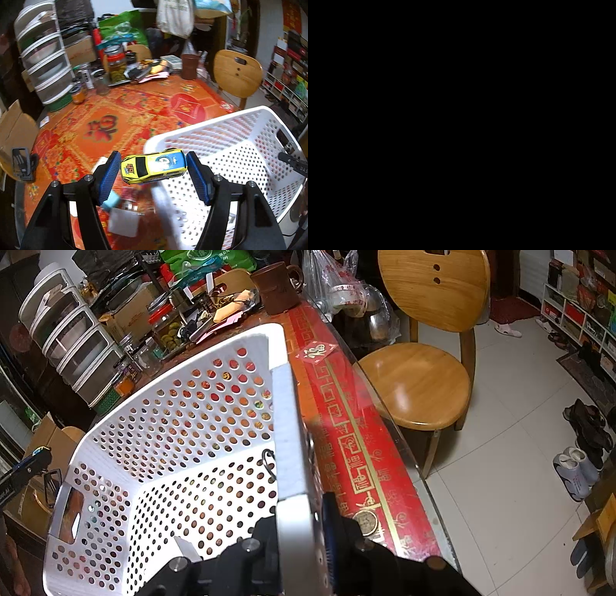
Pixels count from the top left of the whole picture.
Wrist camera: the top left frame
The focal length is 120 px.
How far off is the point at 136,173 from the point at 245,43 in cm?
248.0

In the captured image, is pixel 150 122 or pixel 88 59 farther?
pixel 88 59

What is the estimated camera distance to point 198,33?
0.804m

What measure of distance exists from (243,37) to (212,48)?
159.8 centimetres

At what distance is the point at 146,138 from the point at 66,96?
19.74 inches

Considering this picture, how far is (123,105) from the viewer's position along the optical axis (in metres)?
0.469

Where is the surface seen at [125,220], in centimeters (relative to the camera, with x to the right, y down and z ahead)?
(-5.2, 18.0, 17.7)

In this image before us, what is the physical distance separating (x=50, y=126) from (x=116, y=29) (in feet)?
2.953

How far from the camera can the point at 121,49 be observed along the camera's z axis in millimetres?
523

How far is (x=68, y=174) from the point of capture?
281 mm

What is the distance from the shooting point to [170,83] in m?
0.549

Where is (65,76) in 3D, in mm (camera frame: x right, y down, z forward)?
(-455, -247, 486)

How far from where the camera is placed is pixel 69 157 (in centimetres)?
32.2

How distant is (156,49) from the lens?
3.355ft

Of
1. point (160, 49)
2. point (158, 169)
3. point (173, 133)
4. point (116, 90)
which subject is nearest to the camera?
point (158, 169)

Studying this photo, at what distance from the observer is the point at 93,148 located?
342 mm

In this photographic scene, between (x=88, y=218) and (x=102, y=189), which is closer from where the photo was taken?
(x=88, y=218)
